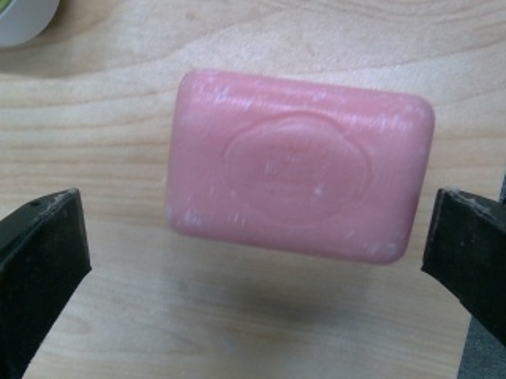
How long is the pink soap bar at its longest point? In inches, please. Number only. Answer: 2.9
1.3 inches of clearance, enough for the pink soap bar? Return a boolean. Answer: false
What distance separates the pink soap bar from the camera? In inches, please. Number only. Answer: 3.9
